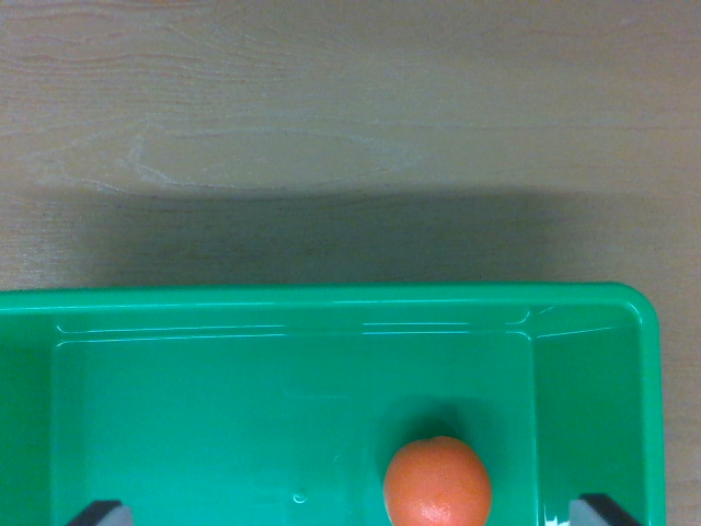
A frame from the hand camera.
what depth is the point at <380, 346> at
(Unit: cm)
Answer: Roughly 48.9 centimetres.
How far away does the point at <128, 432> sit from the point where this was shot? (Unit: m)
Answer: The depth is 0.476 metres.
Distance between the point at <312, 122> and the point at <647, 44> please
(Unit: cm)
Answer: ~25.9 centimetres
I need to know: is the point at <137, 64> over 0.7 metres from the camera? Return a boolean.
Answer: false
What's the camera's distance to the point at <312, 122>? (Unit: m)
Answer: About 0.494 metres.
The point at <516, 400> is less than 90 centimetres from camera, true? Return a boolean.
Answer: true
